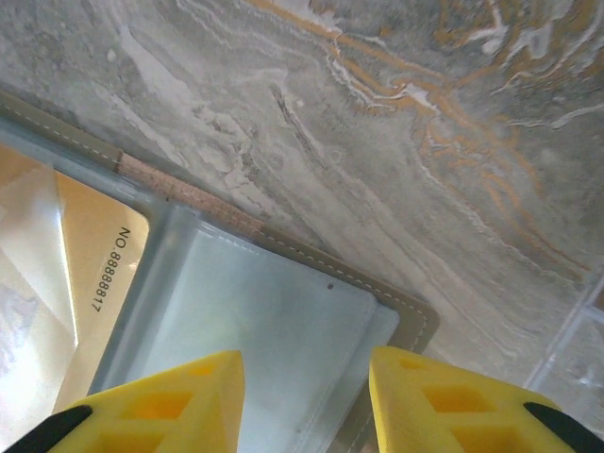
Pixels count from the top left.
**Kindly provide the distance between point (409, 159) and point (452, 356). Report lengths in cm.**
Approximately 6.2 centimetres.

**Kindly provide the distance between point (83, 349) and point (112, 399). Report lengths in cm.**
Approximately 4.1 centimetres.

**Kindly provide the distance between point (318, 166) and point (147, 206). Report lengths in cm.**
Approximately 4.7 centimetres.

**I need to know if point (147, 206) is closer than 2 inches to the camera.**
Nope.

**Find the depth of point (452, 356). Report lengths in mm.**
That's 112 millimetres.

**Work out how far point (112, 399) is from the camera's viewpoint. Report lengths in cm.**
Close to 6.7 centimetres.

